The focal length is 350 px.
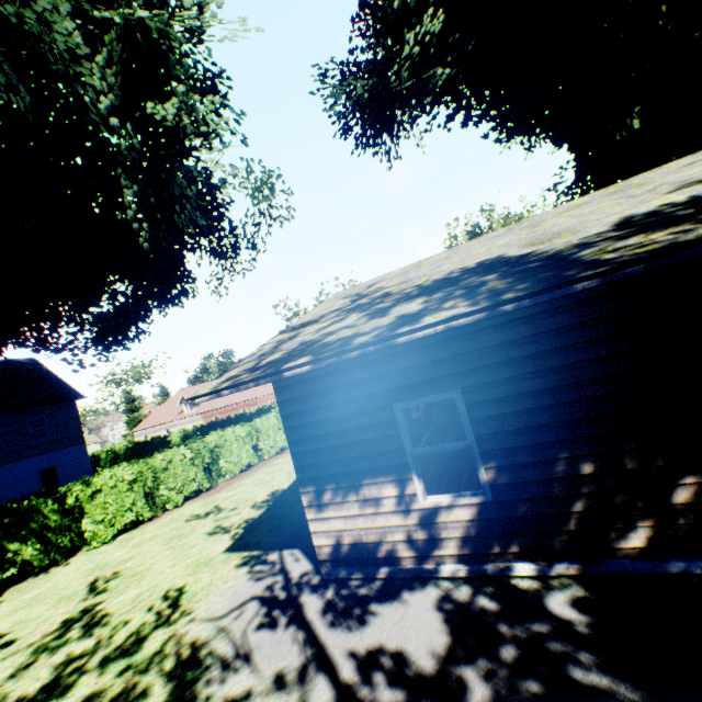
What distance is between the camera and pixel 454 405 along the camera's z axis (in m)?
14.8

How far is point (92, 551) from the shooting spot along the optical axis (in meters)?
11.3

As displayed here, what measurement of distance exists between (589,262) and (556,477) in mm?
2762

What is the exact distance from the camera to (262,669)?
174 inches

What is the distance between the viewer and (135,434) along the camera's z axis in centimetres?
5525

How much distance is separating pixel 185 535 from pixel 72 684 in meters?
5.21

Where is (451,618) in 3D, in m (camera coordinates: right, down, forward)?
(1.26, 3.36, 4.41)

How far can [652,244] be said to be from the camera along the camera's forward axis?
3.25 metres

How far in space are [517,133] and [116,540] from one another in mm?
22519

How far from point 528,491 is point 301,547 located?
497 cm

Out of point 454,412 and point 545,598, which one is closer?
point 545,598

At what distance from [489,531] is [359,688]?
96.4 inches

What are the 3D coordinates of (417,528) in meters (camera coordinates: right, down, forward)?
(1.01, 2.70, 5.35)

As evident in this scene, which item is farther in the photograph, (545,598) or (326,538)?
(326,538)

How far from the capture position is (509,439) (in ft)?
15.6

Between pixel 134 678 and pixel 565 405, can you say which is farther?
pixel 134 678

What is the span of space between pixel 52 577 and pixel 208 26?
56.4ft

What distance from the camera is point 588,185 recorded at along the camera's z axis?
20.9m

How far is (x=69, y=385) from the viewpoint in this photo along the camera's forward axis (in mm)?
26953

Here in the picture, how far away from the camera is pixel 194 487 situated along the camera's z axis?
14.3 m

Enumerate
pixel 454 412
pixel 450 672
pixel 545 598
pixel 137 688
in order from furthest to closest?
1. pixel 454 412
2. pixel 137 688
3. pixel 545 598
4. pixel 450 672

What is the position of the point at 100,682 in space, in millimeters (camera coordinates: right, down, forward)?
(-3581, 4741, 5016)

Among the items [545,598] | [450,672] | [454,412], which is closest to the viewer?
[450,672]
